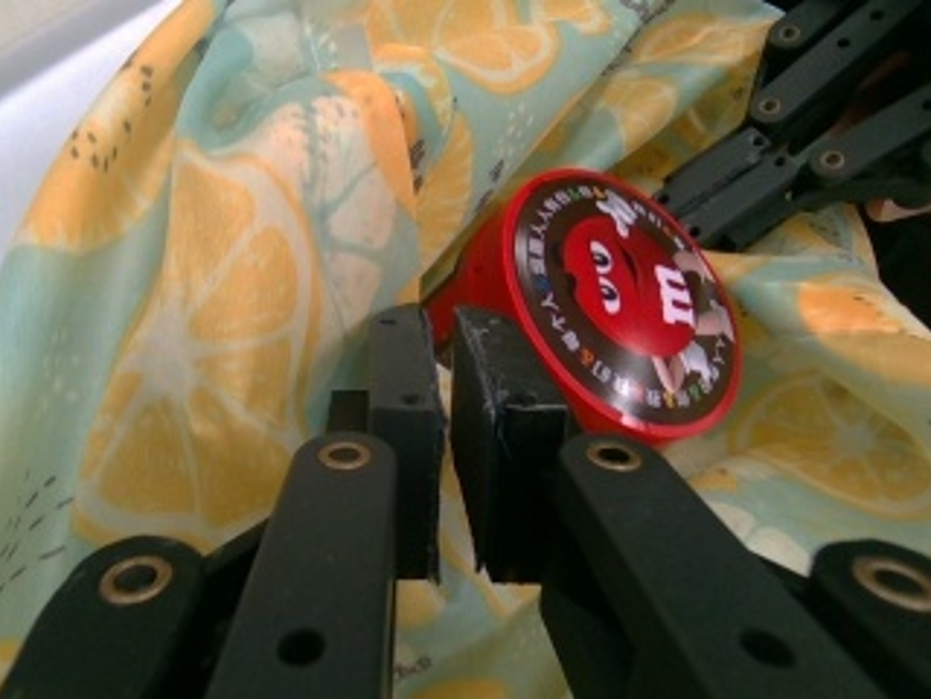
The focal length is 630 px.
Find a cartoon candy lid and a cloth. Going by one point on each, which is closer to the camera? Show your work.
Cartoon candy lid: at (583, 260), depth ≈ 12.9 cm
Cloth: at (176, 400), depth ≈ 9.4 cm
Depths: 9.4 < 12.9
Answer: cloth
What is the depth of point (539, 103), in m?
0.15
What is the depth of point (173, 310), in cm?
9.5
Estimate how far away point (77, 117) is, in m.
0.18
